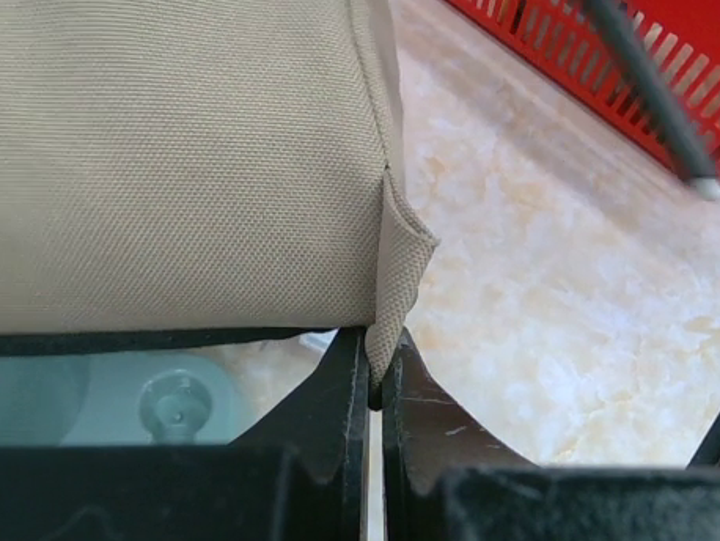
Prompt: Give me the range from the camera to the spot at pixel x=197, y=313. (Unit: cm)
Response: 12.5

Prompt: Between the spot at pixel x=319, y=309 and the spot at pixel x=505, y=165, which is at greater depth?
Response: spot at pixel x=505, y=165

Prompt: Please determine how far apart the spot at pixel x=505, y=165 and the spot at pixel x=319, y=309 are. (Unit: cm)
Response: 42.8

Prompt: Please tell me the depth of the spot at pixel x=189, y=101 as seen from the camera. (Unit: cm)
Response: 11.4

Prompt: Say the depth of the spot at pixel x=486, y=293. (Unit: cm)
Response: 44.4

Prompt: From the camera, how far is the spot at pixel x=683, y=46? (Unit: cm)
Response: 47.7

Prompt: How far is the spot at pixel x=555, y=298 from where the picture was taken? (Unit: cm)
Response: 45.2

